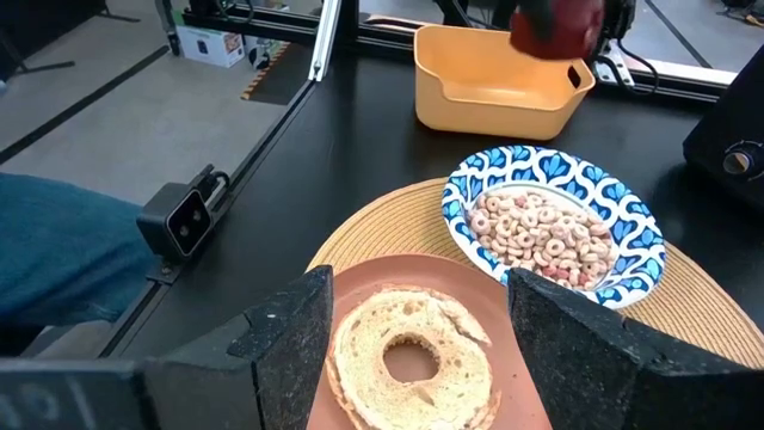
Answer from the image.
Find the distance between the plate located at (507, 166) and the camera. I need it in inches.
About 15.1 in from the camera.
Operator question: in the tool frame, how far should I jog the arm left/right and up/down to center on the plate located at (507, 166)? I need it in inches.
To line the gripper up with the plate located at (507, 166) in its own frame, it should move 4.2 in to the right and 1.3 in down.
